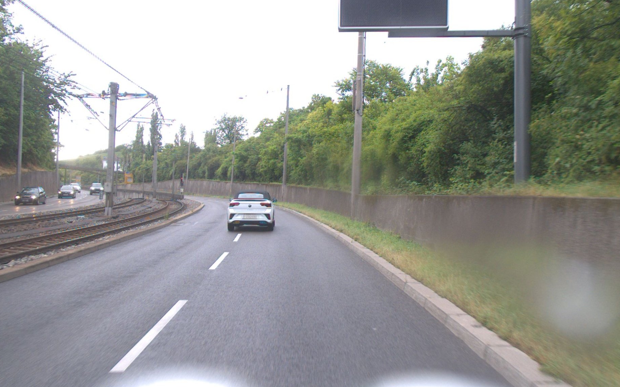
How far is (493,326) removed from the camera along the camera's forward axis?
18.6 feet

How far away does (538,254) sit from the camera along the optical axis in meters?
7.50

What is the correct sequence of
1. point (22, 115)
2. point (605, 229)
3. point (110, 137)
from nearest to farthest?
point (605, 229)
point (110, 137)
point (22, 115)

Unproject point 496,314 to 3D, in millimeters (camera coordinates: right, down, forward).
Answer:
(1979, 1229, 5812)

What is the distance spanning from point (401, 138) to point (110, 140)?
61.5 ft

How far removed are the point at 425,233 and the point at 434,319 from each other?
668 cm

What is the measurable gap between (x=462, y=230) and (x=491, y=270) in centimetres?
212

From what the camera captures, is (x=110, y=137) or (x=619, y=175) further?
(x=110, y=137)

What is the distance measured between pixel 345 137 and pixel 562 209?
32.1m

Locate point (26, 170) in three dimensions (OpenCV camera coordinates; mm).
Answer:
(-29715, -2277, 57402)

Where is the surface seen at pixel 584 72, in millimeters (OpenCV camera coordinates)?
(4909, -2060, 9738)

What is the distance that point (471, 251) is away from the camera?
10067mm

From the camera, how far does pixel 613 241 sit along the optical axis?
5.81 metres

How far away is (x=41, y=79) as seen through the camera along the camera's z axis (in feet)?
191

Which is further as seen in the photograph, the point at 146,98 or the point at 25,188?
the point at 25,188

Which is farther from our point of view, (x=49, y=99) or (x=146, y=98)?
(x=49, y=99)

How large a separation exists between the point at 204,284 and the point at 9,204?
42.1 metres

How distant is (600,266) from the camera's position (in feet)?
19.7

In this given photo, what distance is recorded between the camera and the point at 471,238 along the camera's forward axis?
10092 mm

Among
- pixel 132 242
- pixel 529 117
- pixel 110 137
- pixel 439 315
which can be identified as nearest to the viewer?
pixel 439 315

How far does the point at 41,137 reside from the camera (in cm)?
6211

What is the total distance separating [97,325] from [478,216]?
6.64m

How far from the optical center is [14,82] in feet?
172
